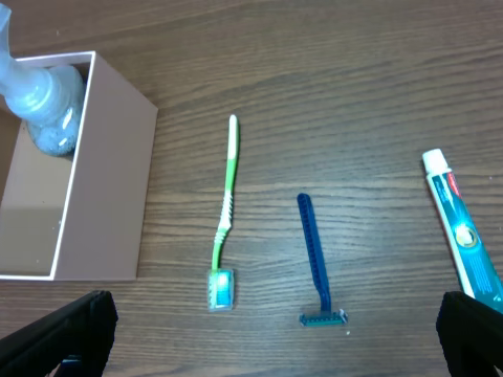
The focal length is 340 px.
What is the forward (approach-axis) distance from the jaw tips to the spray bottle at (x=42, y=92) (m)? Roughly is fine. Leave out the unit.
0.18
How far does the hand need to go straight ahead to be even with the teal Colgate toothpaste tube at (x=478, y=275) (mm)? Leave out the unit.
139
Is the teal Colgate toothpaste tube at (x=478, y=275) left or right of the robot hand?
right
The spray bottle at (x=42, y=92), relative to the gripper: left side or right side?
left
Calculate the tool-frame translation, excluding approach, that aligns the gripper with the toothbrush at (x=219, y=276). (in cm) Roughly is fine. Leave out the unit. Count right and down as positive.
-5, 13
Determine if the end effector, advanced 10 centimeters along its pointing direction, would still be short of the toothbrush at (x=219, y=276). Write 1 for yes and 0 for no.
1
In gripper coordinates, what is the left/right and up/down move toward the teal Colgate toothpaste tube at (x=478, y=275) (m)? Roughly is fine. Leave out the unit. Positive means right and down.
0.16, 0.10
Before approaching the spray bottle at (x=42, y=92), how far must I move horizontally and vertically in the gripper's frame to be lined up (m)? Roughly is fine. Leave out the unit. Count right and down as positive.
-0.17, -0.03
